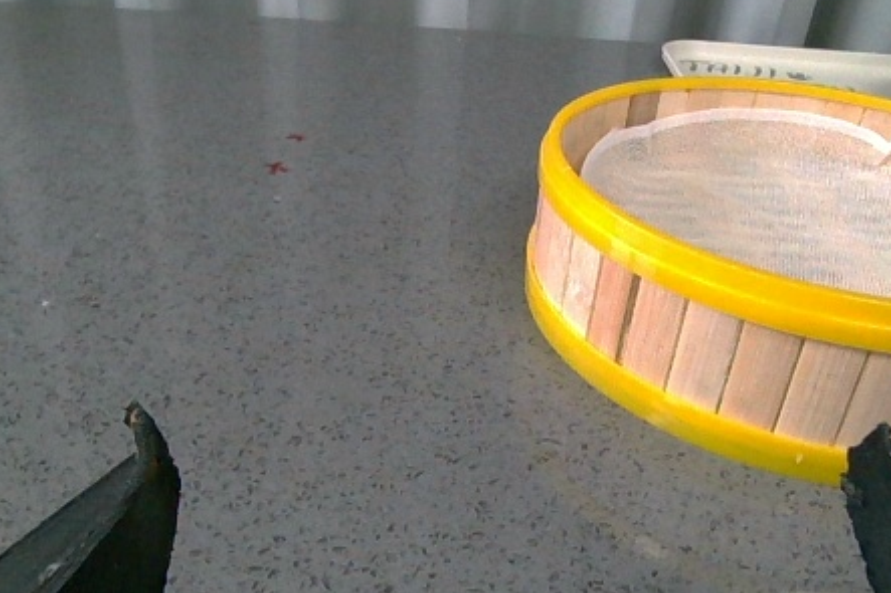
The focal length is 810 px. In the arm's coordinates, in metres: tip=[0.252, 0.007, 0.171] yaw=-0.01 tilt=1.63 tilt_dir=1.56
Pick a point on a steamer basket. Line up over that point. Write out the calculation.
Steamer basket: at (767, 368)
Spot straight below the gripper: below the picture
Offset right in the picture: about 0.096 m
Offset up in the picture: about 0.127 m
Picture right, in the arm's axes = (cos(yaw), sin(yaw)) = (cos(-0.01), sin(-0.01)) = (1.000, -0.010)
Picture up, in the arm's axes = (-sin(yaw), cos(yaw)) = (0.010, 1.000)
Move = offset right * picture right + offset up * picture up = 0.096 * (1.000, -0.010) + 0.127 * (0.010, 1.000) = (0.097, 0.126) m
Goal = tip + move = (0.252, 0.007) + (0.097, 0.126) = (0.349, 0.133) m
Length of the move = sqrt(0.097^2 + 0.126^2) = 0.159 m
Lined up before the move (within 0.02 m)? 0.159 >= 0.02, so no
